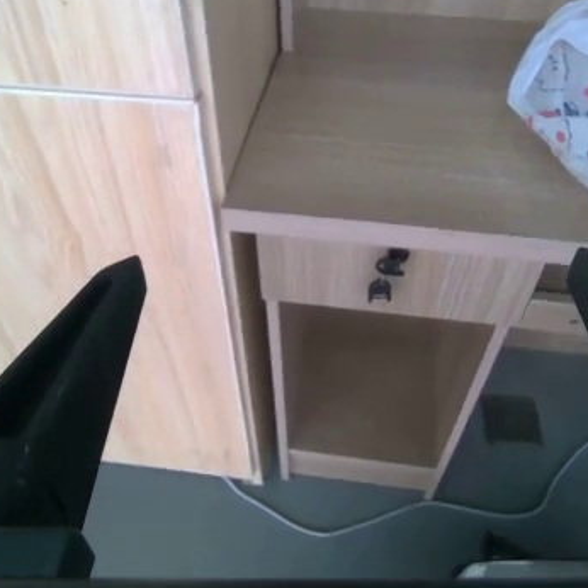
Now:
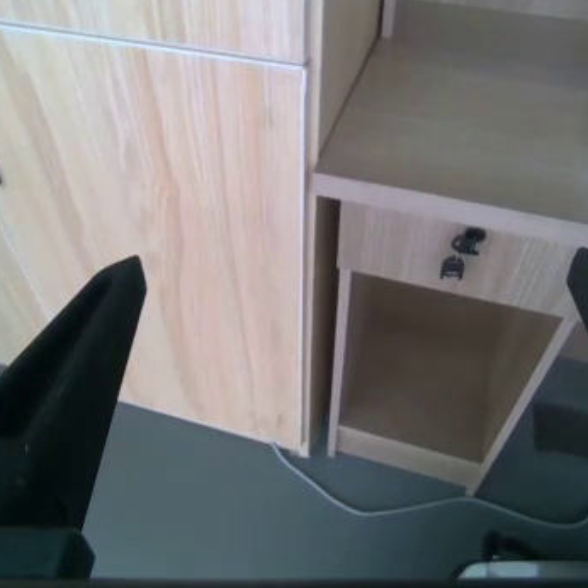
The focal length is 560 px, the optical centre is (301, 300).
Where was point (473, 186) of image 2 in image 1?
[390, 205]
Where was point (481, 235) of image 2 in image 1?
[405, 255]
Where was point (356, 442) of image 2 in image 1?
[309, 463]
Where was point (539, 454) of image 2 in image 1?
[490, 447]
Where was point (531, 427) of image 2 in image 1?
[480, 423]
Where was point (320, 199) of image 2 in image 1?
[234, 234]
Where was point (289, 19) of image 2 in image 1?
[171, 52]
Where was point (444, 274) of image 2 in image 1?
[372, 297]
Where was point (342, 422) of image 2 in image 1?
[292, 446]
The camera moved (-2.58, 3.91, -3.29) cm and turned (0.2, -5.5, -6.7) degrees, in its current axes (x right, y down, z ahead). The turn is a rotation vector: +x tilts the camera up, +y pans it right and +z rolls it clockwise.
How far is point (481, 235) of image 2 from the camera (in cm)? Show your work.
Match in image 1: (405, 255)
Lens distortion: small
Corrected for the turn = (405, 255) rotated by (-0.2, 5.5, 6.7) degrees = (466, 272)
Disparity in y = 272 - 235 = 37 px
Pixels from centre = 272 - 300 = -28 px
Depth = (focal length * move down - pixels from centre * move ahead) / disparity = (560 * 3.91 - (-28) * (-3.29)) / 37 = (2189.6 - 92.12) / 37 = 2097.48 / 37 = 56.7 cm
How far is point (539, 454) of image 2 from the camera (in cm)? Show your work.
Match in image 1: (490, 447)
Lens distortion: small
Corrected for the turn = (490, 447) rotated by (-0.2, 5.5, 6.7) degrees = (533, 480)
Disparity in y = 480 - 454 = 26 px
Pixels from centre = 480 - 300 = 180 px
Depth = (focal length * move down - pixels from centre * move ahead) / disparity = (560 * 3.91 - 180 * (-3.29)) / 26 = (2189.6 - (-592.2)) / 26 = 2781.8 / 26 = 107.0 cm
